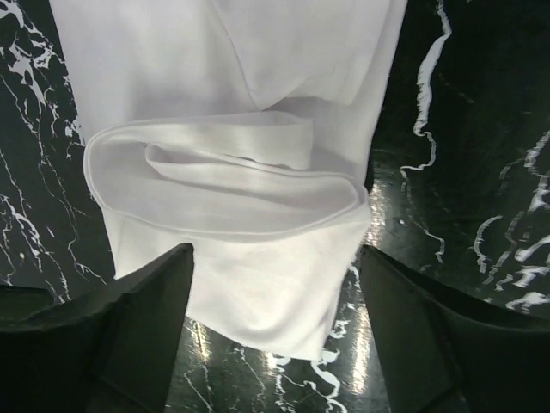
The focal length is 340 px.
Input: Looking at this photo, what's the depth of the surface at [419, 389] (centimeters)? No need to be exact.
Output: 8 cm
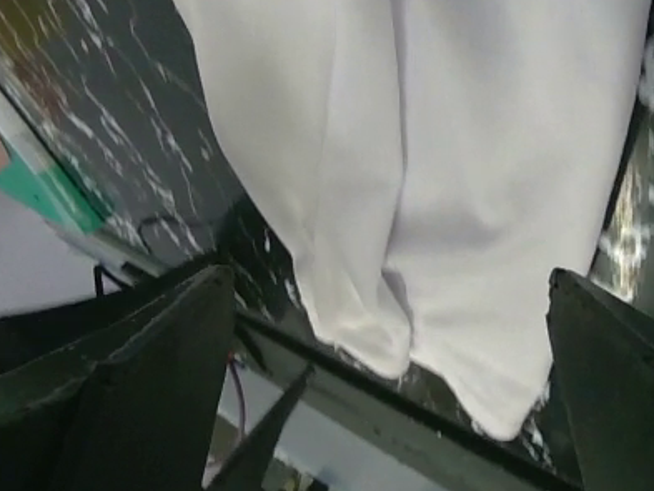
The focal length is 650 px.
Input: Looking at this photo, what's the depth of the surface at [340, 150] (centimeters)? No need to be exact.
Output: 24 cm
